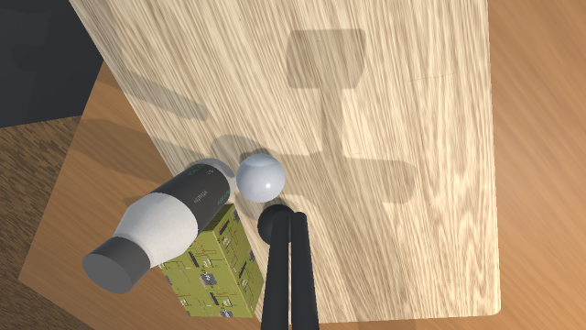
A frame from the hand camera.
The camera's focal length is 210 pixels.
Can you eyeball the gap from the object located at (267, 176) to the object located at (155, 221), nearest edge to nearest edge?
roughly 16 millimetres
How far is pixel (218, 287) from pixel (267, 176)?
roughly 140 millimetres
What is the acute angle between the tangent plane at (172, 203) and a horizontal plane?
roughly 90 degrees
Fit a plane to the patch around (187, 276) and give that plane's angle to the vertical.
roughly 90 degrees
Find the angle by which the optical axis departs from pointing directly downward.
roughly 25 degrees
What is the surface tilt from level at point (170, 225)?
roughly 64 degrees
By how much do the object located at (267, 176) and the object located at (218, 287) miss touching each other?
roughly 38 millimetres
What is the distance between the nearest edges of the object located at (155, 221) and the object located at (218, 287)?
roughly 6 millimetres
